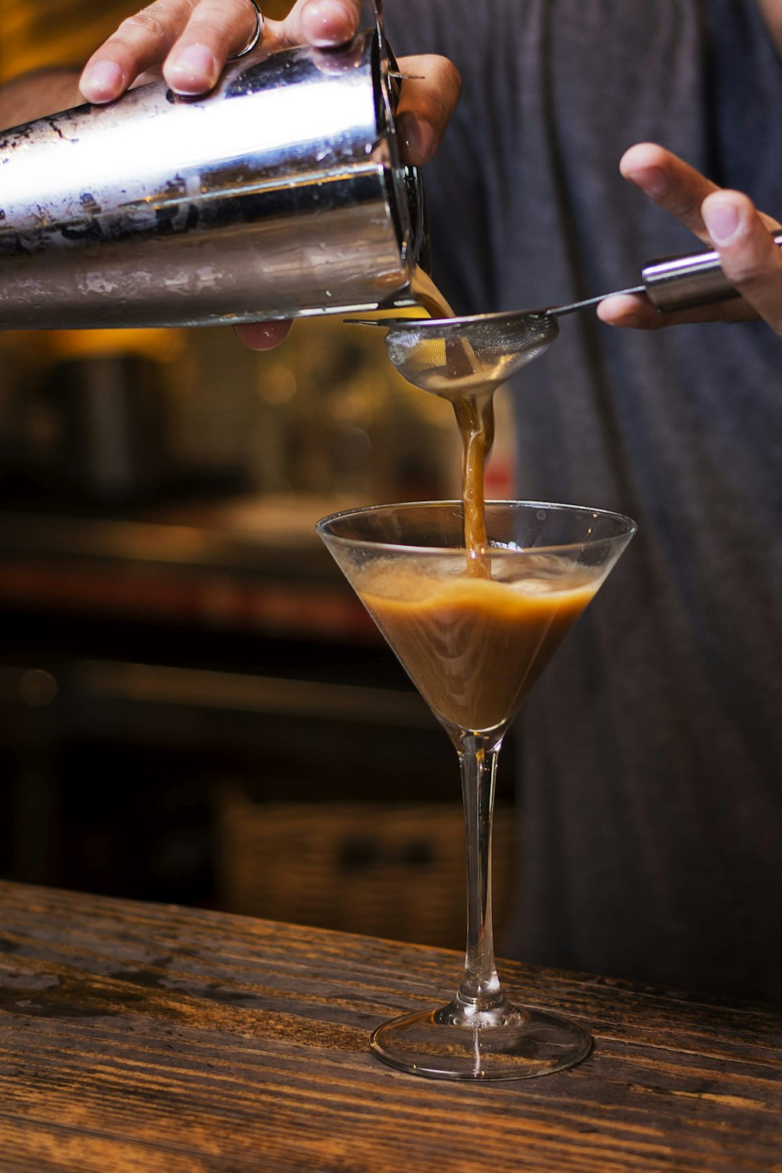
I need to know: is the martini glass at (477,703) over 290mm from the camera? (Y/N)
Y.
I want to know how far the glass stem at (479,875) is from the camera. Report lengths in mm.
628
Say whether the glass foot at (479,1043) is located less than 400mm from the camera that shot this. (Y/N)
N.
Less than 1000mm from the camera: is that where the spot at pixel (245,284) is? (Y/N)
Y.
Let me know the depth of the spot at pixel (201,968). Report lengths in mm.
658
Depth of the spot at pixel (726,215) from the viewer, in mm?
566
how far is the glass stem at (479,875) from the martini glass at (477,703) in real life
Report lengths in mm.
56
